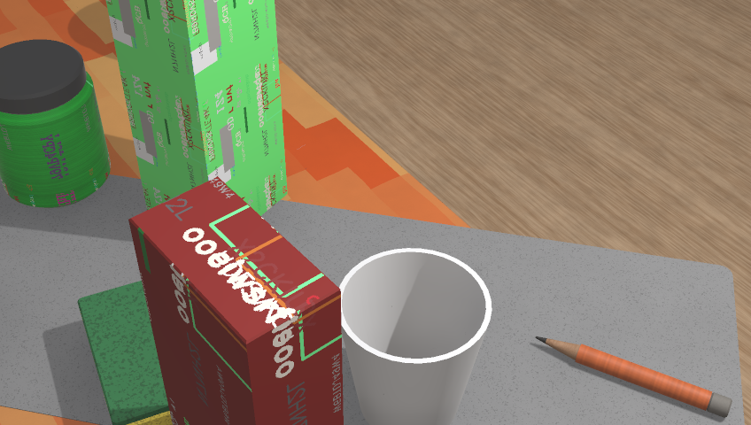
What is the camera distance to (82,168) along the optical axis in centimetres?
67.2

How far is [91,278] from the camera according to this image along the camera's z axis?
2.090 ft

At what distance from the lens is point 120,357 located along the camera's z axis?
1.803 ft

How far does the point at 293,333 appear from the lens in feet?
1.225

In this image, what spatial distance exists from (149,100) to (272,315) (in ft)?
0.913

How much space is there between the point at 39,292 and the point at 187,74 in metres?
0.178

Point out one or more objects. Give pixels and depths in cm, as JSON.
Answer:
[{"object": "marker", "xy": [644, 376], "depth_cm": 56.9}, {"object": "jar", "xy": [49, 126], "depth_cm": 63.6}]

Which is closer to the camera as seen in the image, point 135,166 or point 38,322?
point 38,322

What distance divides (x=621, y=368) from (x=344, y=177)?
0.246m

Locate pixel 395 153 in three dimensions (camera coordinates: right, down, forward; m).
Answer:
(0.039, -0.115, 1.934)

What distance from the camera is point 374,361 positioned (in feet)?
1.617

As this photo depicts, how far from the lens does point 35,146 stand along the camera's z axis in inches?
25.32

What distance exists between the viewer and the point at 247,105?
61.6 cm

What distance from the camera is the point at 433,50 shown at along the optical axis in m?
2.205

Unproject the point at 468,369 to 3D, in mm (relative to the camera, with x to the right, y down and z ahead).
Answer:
(48, 81, 514)

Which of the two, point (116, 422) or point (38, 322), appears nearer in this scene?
point (116, 422)

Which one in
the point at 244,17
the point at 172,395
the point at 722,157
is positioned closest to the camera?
the point at 172,395

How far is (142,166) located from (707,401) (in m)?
0.379
